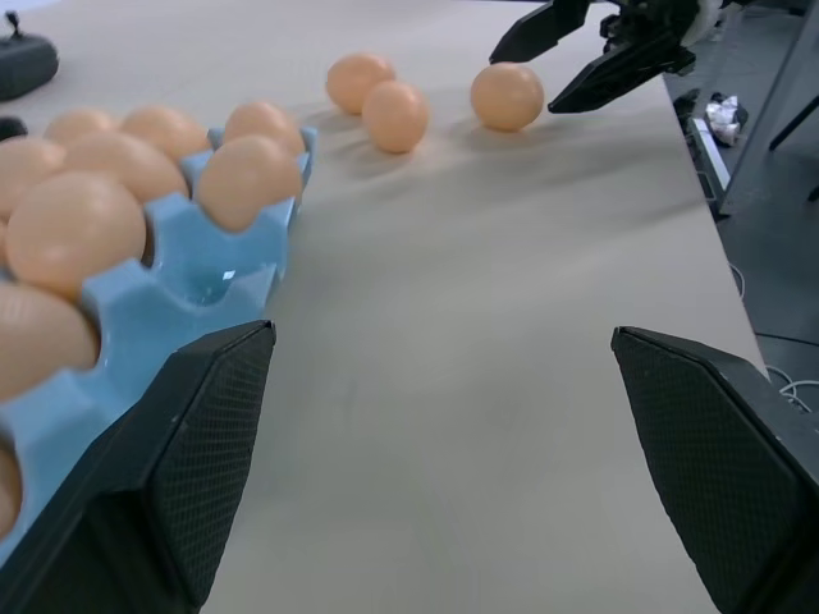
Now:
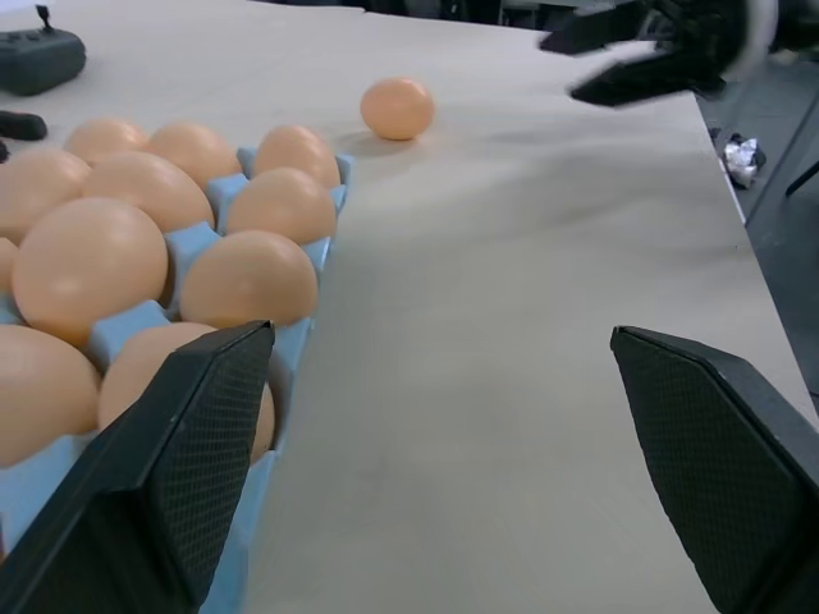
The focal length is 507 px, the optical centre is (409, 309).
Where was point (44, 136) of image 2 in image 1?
[24, 133]
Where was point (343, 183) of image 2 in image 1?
[308, 151]
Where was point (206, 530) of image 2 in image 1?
on the gripper
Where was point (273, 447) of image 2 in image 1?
hidden
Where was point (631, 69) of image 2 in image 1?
moved
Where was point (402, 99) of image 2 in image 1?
[364, 73]
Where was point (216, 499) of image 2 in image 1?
on the gripper
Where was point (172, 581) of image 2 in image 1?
on the gripper
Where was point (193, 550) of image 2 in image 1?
on the gripper
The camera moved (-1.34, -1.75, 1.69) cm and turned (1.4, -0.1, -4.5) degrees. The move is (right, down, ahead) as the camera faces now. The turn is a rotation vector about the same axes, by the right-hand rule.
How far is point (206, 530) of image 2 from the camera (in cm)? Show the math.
Match in image 1: it moves with the camera, so can't triangulate
Estimated depth ≈ 6.9 cm
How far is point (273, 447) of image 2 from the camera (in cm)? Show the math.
Match in image 1: hidden, so can't triangulate
Estimated depth ≈ 13.9 cm
